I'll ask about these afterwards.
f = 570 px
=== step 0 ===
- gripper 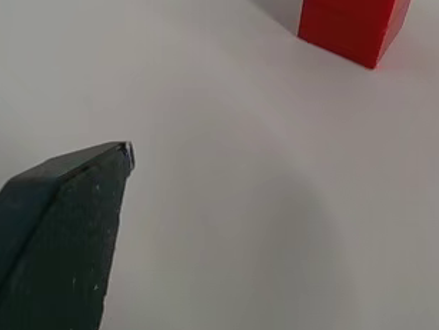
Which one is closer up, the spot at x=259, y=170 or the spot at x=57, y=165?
That's the spot at x=57, y=165.
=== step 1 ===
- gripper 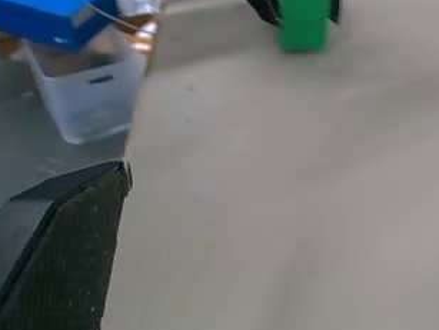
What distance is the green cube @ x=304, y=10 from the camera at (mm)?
The green cube @ x=304, y=10 sits about 346mm away.
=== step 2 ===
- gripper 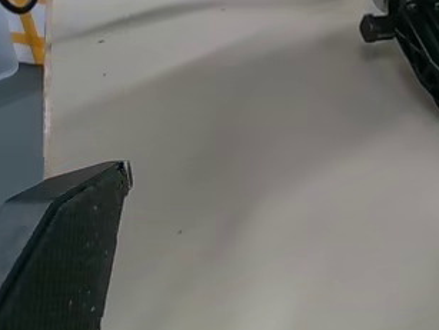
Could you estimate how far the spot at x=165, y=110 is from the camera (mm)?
Somewhere near 294mm.
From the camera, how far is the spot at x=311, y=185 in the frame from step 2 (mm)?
Roughly 255mm.
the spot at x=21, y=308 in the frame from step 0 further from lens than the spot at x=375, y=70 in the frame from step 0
no
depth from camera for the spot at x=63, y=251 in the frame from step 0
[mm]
Estimated at 77mm.
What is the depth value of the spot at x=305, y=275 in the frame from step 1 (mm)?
Roughly 218mm from the viewpoint.
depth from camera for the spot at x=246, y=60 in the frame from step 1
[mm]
About 376mm from the camera.
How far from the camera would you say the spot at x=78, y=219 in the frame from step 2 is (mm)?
It's about 84mm away.
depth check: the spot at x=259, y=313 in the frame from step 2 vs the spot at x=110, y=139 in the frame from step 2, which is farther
The spot at x=110, y=139 in the frame from step 2, it's more distant.
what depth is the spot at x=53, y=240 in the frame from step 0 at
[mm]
Somewhere near 74mm.
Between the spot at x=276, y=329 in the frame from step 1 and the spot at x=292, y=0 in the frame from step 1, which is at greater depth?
It's the spot at x=292, y=0 in the frame from step 1.
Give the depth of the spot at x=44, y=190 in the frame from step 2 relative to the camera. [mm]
The camera is 85mm from the spot at x=44, y=190 in the frame from step 2.
